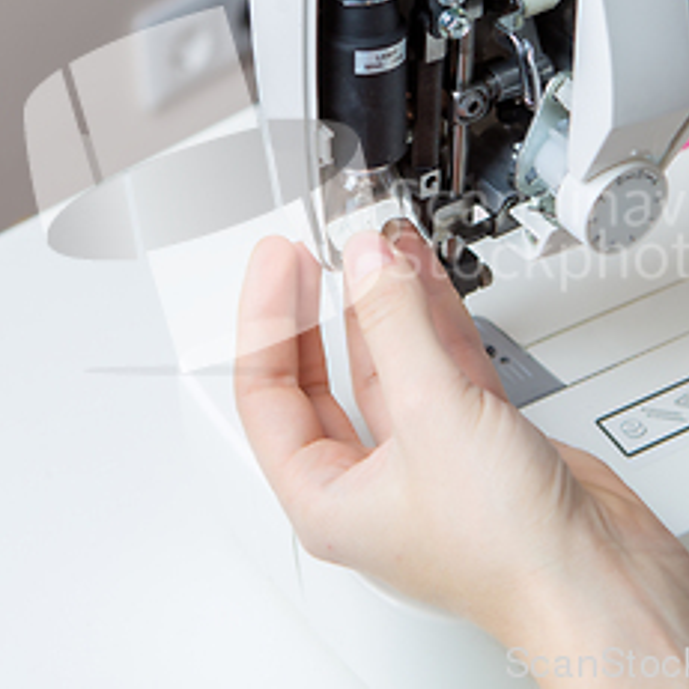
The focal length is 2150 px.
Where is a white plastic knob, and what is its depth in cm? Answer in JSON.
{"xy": [612, 204], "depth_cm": 65.6}
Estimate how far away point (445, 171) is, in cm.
68.6
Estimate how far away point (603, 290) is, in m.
0.76
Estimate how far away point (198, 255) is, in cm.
76.0
